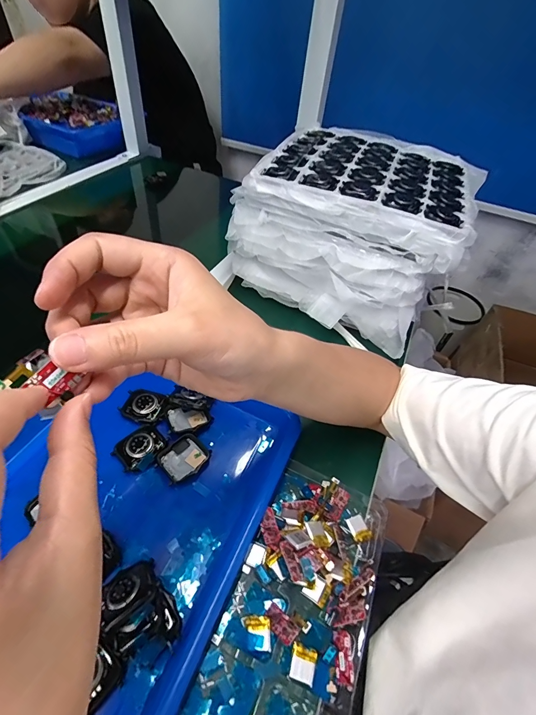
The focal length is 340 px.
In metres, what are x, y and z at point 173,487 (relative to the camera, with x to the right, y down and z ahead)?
(-0.086, 0.119, 0.311)

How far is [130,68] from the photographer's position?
0.732m

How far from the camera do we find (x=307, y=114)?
622 millimetres

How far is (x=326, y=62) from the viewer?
589mm

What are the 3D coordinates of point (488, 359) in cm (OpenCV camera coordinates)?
(58.5, 0.7, 90.4)

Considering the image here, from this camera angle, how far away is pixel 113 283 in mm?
179

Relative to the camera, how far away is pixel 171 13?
3.371 ft

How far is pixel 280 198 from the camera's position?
17.23 inches

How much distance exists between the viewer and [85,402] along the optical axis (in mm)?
136

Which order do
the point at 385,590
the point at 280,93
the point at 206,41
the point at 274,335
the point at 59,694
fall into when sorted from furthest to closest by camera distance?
the point at 206,41
the point at 280,93
the point at 385,590
the point at 274,335
the point at 59,694

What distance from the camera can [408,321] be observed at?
455 millimetres

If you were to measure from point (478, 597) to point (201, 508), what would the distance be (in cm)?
21.7

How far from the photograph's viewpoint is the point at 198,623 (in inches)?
10.04

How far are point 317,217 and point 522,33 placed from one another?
23.8 cm

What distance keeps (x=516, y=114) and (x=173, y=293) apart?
1.864 feet

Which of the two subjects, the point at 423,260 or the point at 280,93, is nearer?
the point at 423,260

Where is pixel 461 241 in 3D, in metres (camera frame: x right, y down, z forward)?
(0.222, -0.134, 0.391)

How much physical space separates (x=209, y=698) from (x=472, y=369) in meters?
0.958

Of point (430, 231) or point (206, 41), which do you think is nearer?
point (430, 231)

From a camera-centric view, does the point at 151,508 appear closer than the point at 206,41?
Yes

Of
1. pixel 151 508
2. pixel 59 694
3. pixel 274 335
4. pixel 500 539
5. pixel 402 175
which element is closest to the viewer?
pixel 59 694

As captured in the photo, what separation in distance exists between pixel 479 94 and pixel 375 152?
14.2 cm

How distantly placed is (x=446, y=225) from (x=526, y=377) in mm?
865
